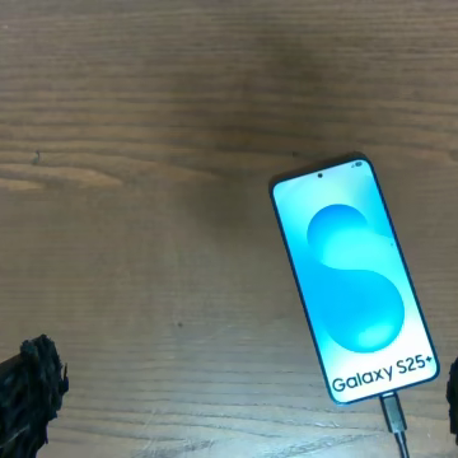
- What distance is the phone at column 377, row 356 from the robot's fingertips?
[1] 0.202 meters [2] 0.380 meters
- [1]
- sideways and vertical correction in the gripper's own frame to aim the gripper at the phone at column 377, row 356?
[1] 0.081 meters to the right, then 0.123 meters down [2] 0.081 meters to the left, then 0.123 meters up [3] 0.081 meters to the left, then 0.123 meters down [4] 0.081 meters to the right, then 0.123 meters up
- [1]
